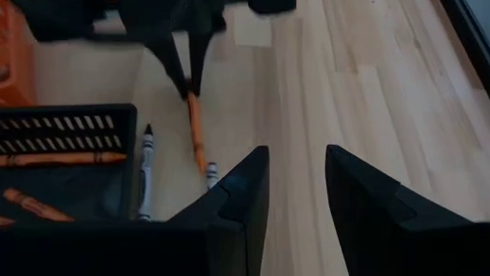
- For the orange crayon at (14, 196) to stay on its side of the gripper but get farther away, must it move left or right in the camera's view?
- left
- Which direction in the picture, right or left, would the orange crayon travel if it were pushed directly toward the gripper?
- right
